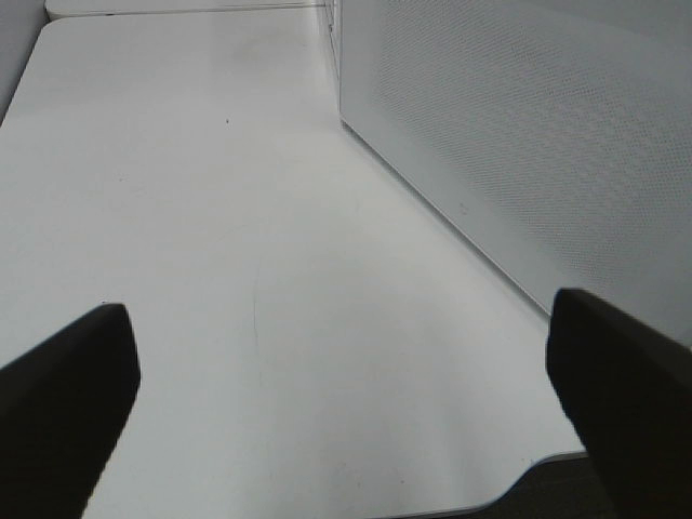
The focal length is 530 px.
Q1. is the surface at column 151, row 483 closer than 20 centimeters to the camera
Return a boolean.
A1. false

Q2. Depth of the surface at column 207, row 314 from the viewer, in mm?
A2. Somewhere near 412 millimeters.

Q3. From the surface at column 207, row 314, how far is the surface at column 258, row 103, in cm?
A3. Just about 25.7 centimeters.

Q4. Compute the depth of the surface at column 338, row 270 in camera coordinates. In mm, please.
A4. The depth is 439 millimeters.

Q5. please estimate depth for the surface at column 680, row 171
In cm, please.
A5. Roughly 26.7 centimeters from the viewpoint.

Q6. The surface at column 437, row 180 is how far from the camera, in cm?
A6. 44.9 centimeters.

